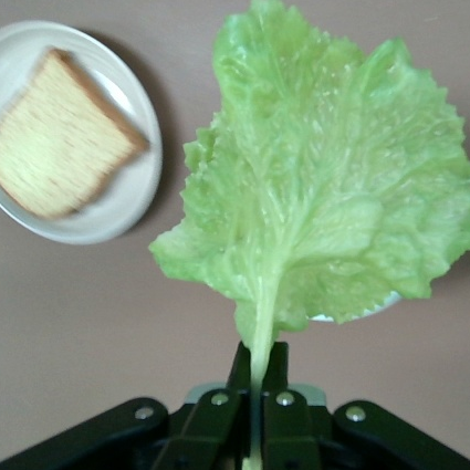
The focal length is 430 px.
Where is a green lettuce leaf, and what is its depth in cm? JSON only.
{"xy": [331, 199], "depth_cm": 14.3}
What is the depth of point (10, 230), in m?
0.458
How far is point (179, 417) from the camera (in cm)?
11.7
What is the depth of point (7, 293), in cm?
48.3
